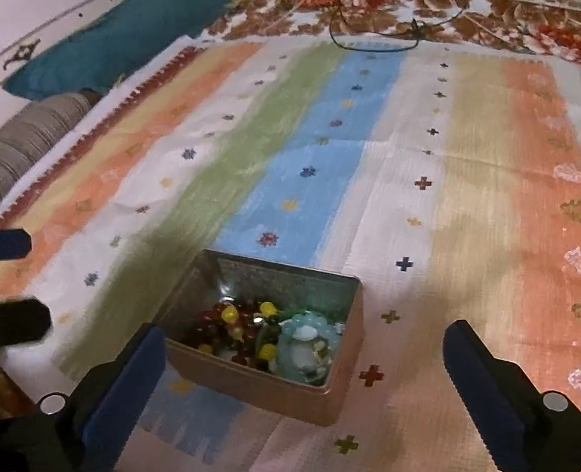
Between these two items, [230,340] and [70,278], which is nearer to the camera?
[230,340]

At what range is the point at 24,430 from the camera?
0.06 meters

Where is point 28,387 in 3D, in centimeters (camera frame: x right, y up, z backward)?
(-27.3, -15.5, -28.2)

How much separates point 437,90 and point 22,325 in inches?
24.09

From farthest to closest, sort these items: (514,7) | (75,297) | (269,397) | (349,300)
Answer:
1. (514,7)
2. (75,297)
3. (349,300)
4. (269,397)

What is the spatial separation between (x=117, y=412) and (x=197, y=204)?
0.38m

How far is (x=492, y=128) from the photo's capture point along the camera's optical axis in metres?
0.45

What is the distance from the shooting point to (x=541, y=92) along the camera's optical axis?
495 mm

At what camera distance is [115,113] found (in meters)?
0.72

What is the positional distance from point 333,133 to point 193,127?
0.24 metres

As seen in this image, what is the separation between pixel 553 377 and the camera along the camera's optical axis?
222 millimetres

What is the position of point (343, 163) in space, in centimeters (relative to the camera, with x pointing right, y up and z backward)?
(6.6, 9.1, -44.9)

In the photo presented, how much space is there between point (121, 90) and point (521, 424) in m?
0.94

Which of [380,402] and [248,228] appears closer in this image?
[380,402]

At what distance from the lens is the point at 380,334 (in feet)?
0.95

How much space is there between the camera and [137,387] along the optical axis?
89mm

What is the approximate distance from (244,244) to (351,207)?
12.3cm

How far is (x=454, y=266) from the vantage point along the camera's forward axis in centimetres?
31.5

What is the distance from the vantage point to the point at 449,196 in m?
0.38

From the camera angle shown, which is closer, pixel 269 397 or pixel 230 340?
pixel 269 397

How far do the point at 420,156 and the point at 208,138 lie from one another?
12.54 inches

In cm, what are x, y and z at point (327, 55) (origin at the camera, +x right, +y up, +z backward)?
(7.4, 37.6, -69.3)

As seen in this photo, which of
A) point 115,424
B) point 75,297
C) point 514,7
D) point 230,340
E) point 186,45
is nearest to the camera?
point 115,424
